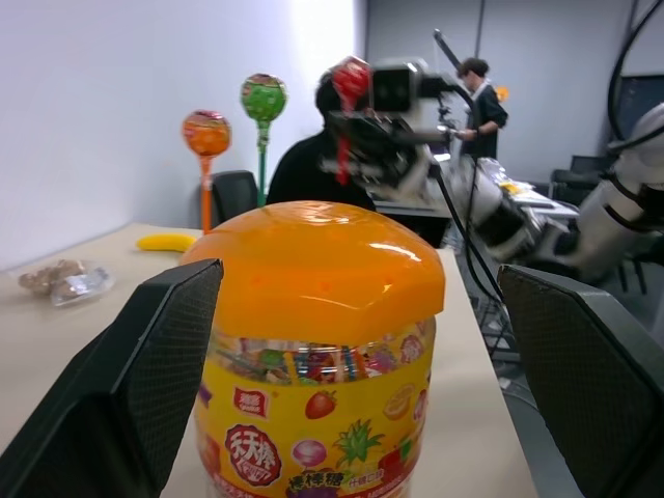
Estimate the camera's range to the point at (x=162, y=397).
Around 2.7 inches.
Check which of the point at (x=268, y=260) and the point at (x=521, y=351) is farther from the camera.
The point at (x=268, y=260) is farther.
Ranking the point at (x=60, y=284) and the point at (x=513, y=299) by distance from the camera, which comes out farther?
The point at (x=60, y=284), it's more distant.
